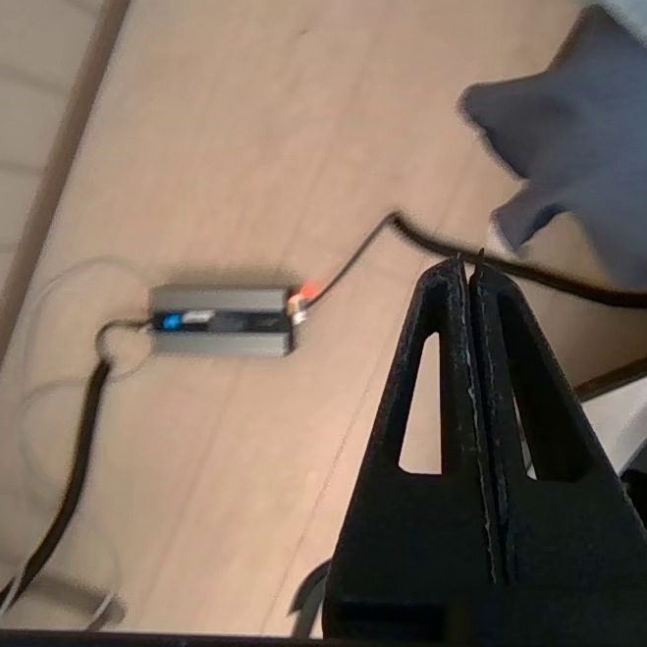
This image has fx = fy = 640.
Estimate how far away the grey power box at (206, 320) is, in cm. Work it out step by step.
Actual span ≈ 23.7 cm
Endpoints: (151, 319), (292, 322)
Apparent span = sqrt((292 - 151)^2 + (322 - 319)^2) = 141 px
Depth = focal length * actual span / apparent span = 640 * 23.7 / 141 = 107.6 cm
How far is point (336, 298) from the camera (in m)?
1.100
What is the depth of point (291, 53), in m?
1.121
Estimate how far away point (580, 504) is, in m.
0.078
